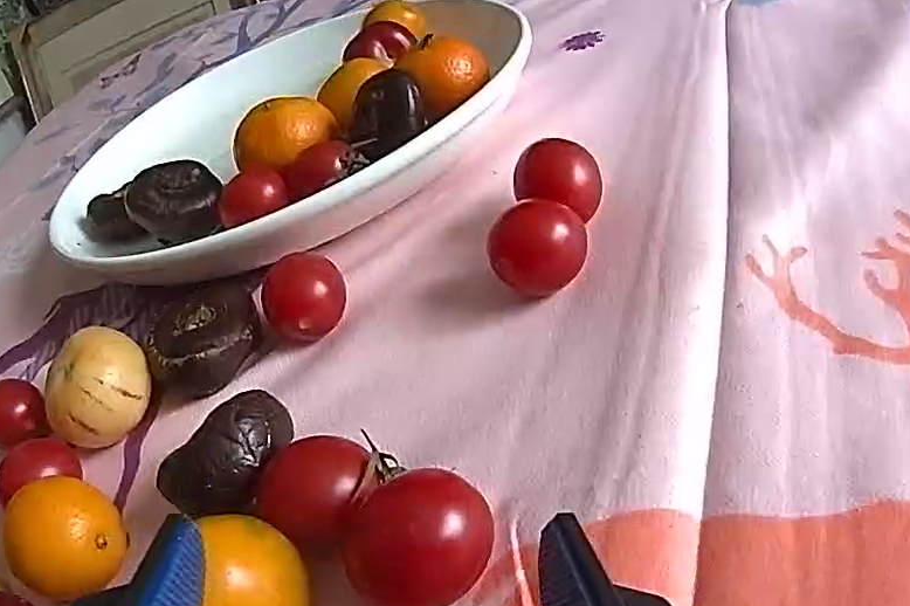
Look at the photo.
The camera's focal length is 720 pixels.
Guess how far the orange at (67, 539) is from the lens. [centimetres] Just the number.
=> 18
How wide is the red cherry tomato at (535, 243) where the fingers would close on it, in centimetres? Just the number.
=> 3
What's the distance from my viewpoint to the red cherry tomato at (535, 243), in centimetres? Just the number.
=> 21
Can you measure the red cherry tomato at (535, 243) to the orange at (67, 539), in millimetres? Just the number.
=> 157
